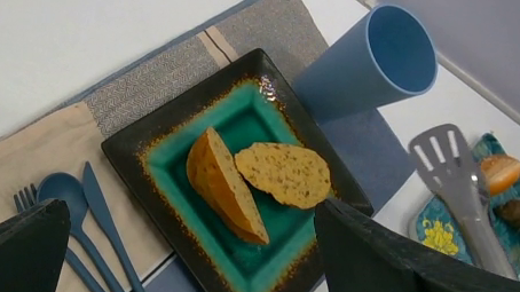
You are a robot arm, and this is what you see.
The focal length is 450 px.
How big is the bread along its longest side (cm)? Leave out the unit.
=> 9.1
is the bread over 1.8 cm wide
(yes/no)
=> Yes.
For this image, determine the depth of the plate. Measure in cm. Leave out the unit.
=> 38.7
